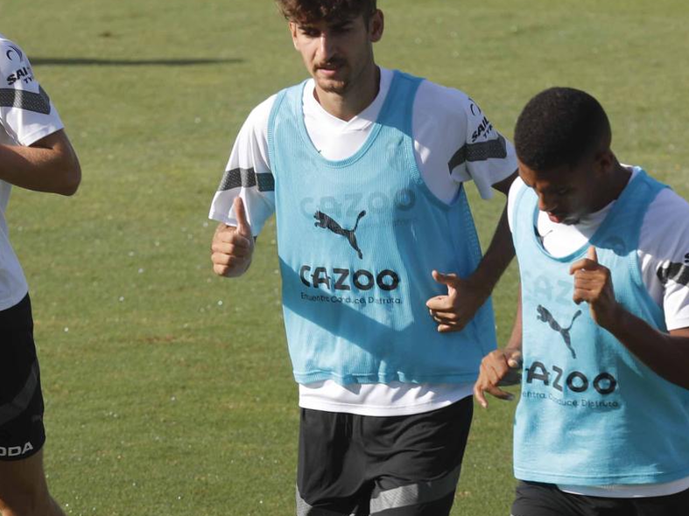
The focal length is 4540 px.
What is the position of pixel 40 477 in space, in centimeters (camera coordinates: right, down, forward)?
(-84, 61, 1257)

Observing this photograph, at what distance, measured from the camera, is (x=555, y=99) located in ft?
33.2

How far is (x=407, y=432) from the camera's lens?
11.3 metres

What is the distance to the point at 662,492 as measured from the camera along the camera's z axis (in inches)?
412

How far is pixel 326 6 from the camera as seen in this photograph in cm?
1108

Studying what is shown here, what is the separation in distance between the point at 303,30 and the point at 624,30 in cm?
2054

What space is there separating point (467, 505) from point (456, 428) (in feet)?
16.5

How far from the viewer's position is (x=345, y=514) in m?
11.5

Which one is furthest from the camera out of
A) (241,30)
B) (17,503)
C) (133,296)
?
(241,30)

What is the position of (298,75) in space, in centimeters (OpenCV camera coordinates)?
(-30, -118, 2923)

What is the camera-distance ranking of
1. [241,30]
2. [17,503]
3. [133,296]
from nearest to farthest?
[17,503] < [133,296] < [241,30]

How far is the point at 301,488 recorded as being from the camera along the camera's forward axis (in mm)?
11613

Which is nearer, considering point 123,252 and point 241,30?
point 123,252

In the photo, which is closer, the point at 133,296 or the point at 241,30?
the point at 133,296

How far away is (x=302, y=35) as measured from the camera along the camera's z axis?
1123 centimetres

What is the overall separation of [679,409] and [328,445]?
1287 millimetres

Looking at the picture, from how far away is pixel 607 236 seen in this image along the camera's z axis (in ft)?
34.2

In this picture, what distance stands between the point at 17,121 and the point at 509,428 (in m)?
6.33

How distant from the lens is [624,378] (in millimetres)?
10411

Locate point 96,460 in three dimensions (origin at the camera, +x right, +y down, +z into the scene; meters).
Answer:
(-0.94, 0.77, 17.30)

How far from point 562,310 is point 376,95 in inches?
47.8

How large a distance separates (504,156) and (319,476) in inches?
37.0
